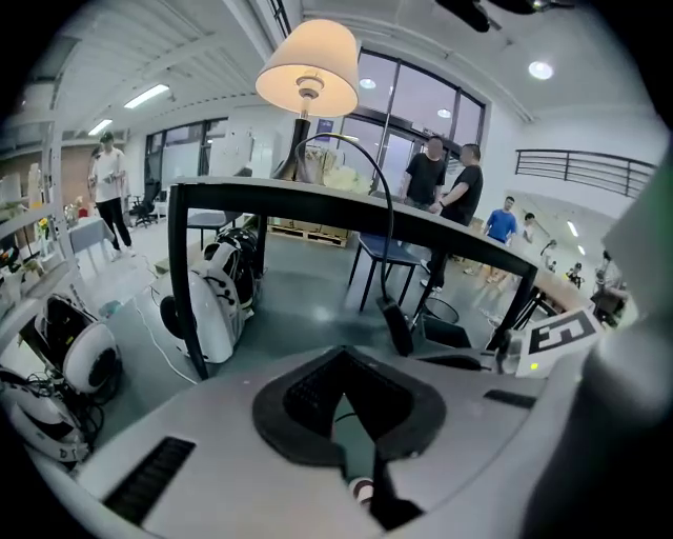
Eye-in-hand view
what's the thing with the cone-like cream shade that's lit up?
a table lamp
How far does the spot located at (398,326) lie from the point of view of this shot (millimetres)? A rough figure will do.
127mm
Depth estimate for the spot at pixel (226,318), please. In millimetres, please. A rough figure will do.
560mm
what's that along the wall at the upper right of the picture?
it's a dark railing with horizontal bars.
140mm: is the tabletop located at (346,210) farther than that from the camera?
Yep
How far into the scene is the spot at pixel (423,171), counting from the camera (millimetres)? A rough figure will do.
1652mm
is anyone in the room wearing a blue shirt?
yes, one person is
